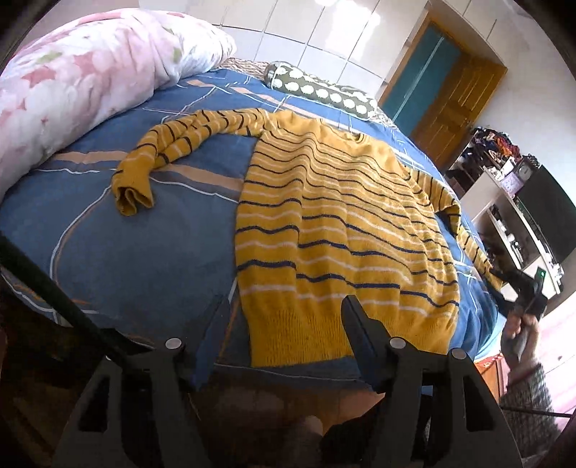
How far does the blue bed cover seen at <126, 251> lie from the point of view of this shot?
about 0.162 metres
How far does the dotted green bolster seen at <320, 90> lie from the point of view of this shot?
about 0.629 metres
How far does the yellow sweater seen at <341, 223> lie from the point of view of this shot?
about 0.261 metres
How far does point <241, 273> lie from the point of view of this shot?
about 0.186 metres
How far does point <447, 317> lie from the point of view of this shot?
about 0.235 metres
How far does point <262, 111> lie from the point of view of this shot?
about 0.416 metres
